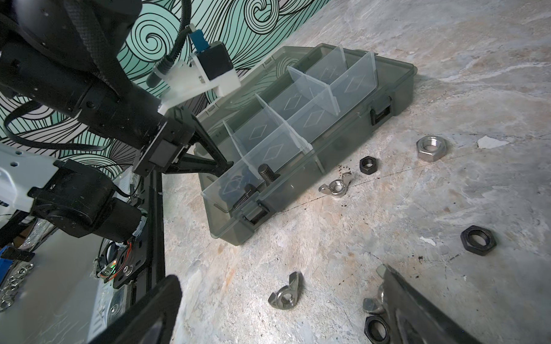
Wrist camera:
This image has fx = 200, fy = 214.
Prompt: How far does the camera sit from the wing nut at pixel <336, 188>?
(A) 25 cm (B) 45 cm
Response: (A)

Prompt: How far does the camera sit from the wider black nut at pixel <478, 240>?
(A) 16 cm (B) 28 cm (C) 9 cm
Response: (A)

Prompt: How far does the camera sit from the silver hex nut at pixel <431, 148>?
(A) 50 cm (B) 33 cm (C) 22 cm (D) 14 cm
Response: (C)

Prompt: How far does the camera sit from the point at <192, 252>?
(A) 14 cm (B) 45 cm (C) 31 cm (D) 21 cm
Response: (C)

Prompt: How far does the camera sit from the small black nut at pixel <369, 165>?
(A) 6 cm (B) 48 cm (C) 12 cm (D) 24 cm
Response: (D)

